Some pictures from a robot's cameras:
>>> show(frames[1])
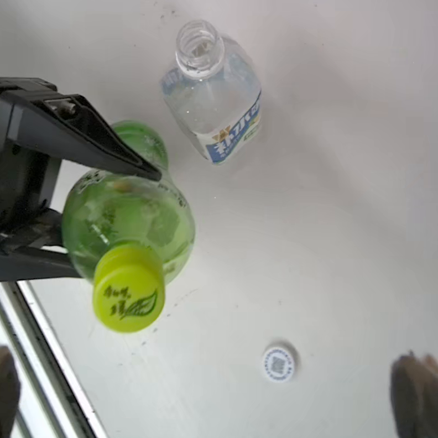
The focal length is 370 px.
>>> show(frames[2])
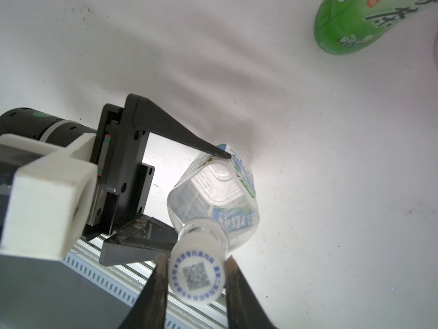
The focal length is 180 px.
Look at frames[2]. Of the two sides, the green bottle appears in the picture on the right.
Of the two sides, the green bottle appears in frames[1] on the left.
